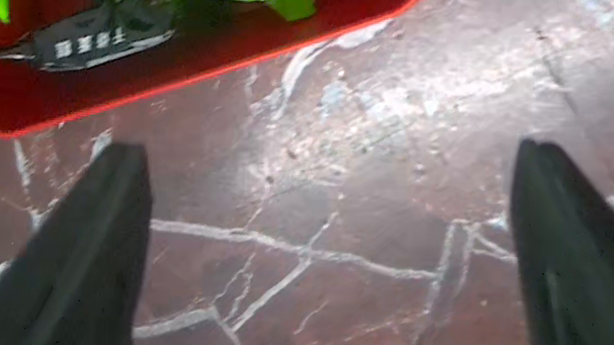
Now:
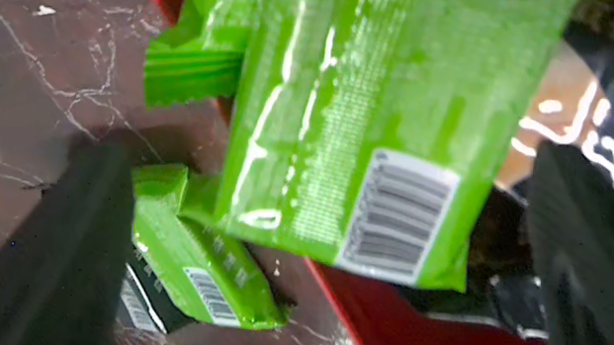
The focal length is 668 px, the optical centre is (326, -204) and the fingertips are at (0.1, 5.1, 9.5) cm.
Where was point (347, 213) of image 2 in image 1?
out of view
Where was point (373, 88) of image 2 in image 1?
out of view
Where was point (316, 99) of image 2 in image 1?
out of view
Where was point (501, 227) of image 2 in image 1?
[35, 3]
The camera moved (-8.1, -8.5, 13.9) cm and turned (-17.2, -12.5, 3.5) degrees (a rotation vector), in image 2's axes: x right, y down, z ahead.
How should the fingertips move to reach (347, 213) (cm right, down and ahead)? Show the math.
Same point in image 1: out of view, so can't triangulate
Estimated depth ≈ 11.1 cm
Right of the camera ≈ 0.4 cm
Down from the camera ≈ 6.5 cm
From the fingertips = (right, down, depth) − fingertips = (0.4, 6.5, 11.1) − (0.1, 5.1, 9.5) = (0.3, 1.4, 1.6) cm
If I closed now, would that point be between the fingertips? no
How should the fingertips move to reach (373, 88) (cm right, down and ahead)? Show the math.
Same point in image 1: out of view, so can't triangulate
Estimated depth ≈ 10.1 cm
Right of the camera ≈ 0.7 cm
Down from the camera ≈ 4.1 cm
From the fingertips = (right, down, depth) − fingertips = (0.7, 4.1, 10.1) − (0.1, 5.1, 9.5) = (0.6, -1.0, 0.6) cm
If I closed now, would that point be between the fingertips? maybe
